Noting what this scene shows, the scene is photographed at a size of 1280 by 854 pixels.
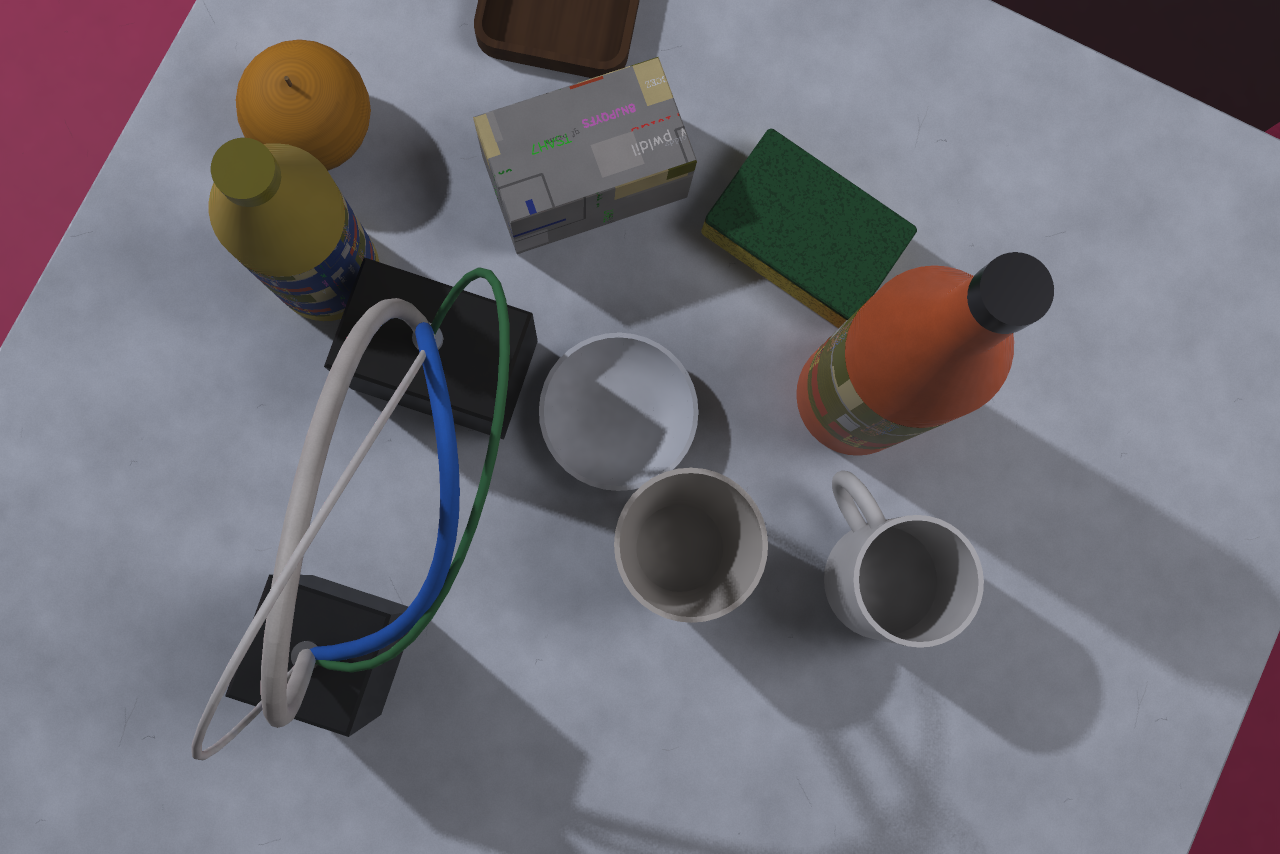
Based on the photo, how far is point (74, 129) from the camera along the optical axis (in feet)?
5.214

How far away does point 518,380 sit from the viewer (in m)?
0.761

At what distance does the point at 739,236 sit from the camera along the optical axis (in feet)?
2.567

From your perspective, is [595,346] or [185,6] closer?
[595,346]

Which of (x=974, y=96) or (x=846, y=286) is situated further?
(x=974, y=96)

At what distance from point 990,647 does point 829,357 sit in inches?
8.98

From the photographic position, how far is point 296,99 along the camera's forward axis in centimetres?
74.0

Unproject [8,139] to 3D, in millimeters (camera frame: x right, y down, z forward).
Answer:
(-782, -356, 1584)

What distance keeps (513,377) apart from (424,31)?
0.254 metres

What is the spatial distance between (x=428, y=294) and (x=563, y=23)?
228mm

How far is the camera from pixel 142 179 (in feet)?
2.635

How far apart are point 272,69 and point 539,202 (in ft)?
0.570

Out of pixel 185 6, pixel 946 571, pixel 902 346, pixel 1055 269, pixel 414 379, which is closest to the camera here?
pixel 902 346

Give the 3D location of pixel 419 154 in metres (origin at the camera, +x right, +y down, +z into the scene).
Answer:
(-0.140, -0.173, 0.813)

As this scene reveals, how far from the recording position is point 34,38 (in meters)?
1.601

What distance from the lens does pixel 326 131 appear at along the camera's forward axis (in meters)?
0.749

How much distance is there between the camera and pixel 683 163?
0.744 meters
